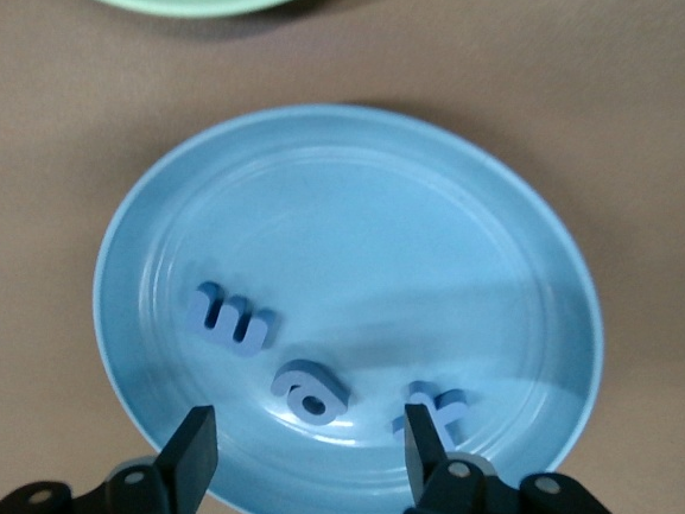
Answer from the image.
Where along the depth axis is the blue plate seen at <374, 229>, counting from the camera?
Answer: 176 millimeters
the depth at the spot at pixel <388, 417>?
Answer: 209 millimeters
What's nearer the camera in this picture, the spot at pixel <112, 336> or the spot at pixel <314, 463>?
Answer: The spot at pixel <112, 336>
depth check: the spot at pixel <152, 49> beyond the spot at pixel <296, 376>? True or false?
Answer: False
